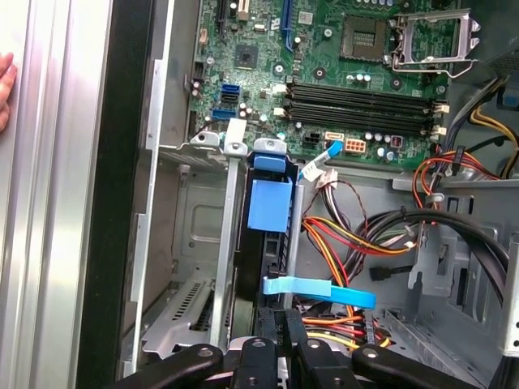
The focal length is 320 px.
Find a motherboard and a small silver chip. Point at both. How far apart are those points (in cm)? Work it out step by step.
Motherboard: pixel (300, 68), depth ~ 30.5 cm
Small silver chip: pixel (305, 16), depth ~ 30.3 cm
Gap in the image plane ~ 5.0 cm
Depth gap = 30.5 - 30.3 = 0.2 cm
Total distance = sqrt(gap in the image plane**2 + depth gap**2) = sqrt(5.0**2 + 0.2**2) = 5.0 cm
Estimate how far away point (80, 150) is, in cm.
32.4
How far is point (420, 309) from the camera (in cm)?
31.3
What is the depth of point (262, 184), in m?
0.17
